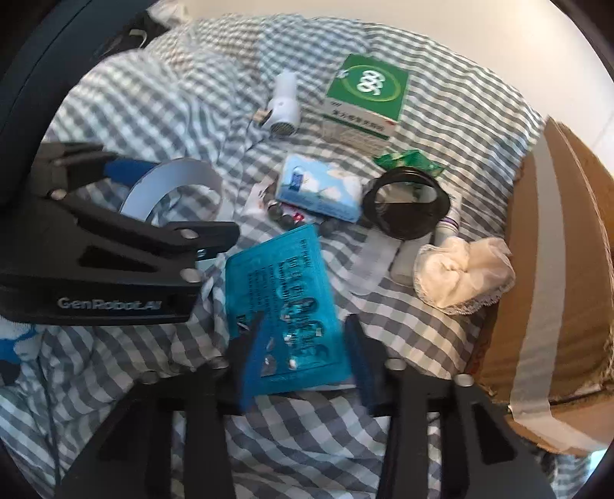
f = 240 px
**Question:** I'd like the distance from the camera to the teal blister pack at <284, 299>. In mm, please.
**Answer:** ~131 mm

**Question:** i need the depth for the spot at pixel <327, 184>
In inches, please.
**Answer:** ~7.4 in

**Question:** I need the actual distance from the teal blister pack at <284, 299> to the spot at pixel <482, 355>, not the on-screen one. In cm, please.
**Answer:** ~15.0 cm

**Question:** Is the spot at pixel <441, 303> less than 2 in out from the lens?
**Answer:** No

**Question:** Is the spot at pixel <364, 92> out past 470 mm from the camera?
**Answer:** No

